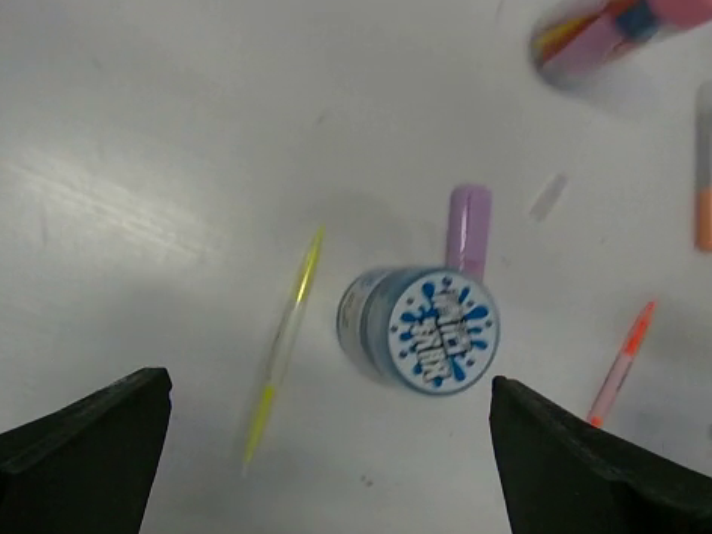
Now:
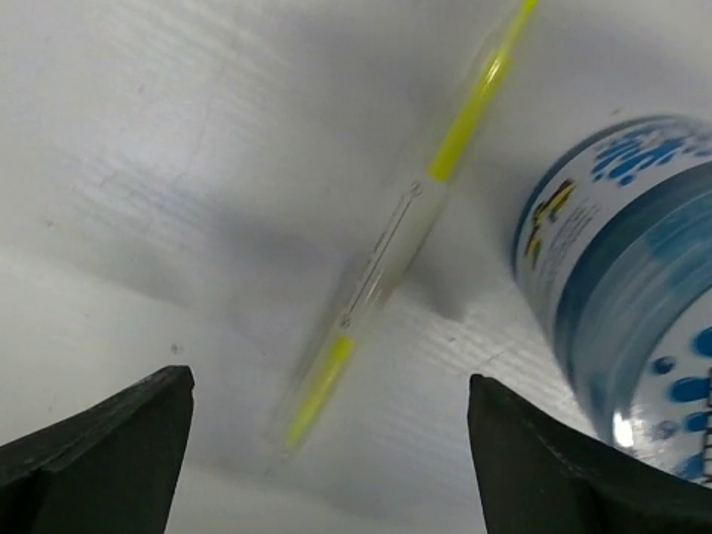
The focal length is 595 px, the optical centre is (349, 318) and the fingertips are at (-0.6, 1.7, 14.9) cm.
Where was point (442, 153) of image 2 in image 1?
[298, 290]
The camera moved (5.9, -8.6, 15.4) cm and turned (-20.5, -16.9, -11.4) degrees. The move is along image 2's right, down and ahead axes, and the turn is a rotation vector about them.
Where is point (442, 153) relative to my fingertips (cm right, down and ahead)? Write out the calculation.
In image 1: (298, 290)
Lens distortion: small
Corrected for the turn = (298, 290) rotated by (20.5, 16.9, 11.4) degrees = (510, 68)
Disparity in y = 68 − 153 = -85 px
Pixels from centre = 68 − 318 = -250 px
Depth = (focal length × move down − pixels from centre × move ahead) ÷ disparity = (595 × (-8.6) − (-250) × 15.4) ÷ (-85) = (-5117 − (-3850)) ÷ (-85) = -1267 ÷ (-85) = 14.9 cm
Right of the camera = (x − centre x) × depth ÷ focal length = (442 − 349) × 14.9 ÷ 595 = 2.3 cm
Down from the camera = (y − centre y) × depth ÷ focal length = (153 − 318) × 14.9 ÷ 595 = -4.1 cm
From the fingertips = (right, down, depth) − fingertips = (2.3, -4.1, 14.9) − (-0.6, 1.7, 14.9) = (2.9, -5.8, 0.0) cm
Between the fingers? no
